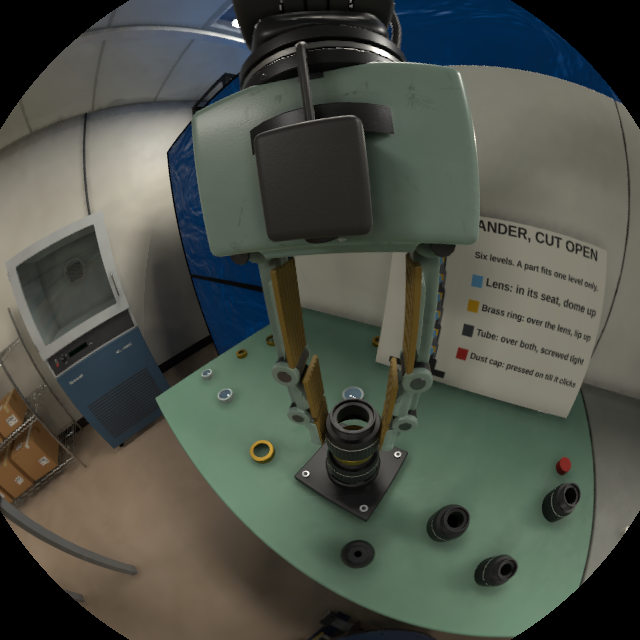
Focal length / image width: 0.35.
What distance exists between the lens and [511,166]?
0.215 metres

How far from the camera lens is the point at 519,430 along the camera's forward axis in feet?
0.744

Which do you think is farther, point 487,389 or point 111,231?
point 111,231

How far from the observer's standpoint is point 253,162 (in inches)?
2.73

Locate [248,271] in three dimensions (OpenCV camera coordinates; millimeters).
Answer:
(-305, -207, 909)

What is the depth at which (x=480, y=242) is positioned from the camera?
28.8 centimetres

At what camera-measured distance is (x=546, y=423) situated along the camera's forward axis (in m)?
0.212

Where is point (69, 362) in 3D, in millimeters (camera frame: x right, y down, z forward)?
(-1492, 253, 710)

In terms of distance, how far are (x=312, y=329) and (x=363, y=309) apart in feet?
0.462

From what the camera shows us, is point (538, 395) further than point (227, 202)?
Yes

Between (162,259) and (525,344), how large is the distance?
230.9 centimetres

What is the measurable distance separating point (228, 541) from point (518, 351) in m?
1.315

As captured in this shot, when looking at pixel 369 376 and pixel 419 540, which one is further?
pixel 369 376

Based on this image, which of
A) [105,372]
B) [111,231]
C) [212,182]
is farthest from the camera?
[111,231]

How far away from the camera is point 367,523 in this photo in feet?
0.591

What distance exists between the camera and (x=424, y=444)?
0.263m

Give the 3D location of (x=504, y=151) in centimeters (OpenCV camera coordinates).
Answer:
(31.3, -28.6, 20.9)

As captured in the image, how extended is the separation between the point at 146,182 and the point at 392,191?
226.1 cm

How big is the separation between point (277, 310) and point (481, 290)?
1.109 feet

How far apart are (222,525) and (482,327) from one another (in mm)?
1323

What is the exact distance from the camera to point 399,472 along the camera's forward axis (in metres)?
0.234

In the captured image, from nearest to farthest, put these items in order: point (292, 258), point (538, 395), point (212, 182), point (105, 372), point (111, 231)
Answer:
1. point (212, 182)
2. point (292, 258)
3. point (538, 395)
4. point (105, 372)
5. point (111, 231)

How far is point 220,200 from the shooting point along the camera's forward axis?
80mm
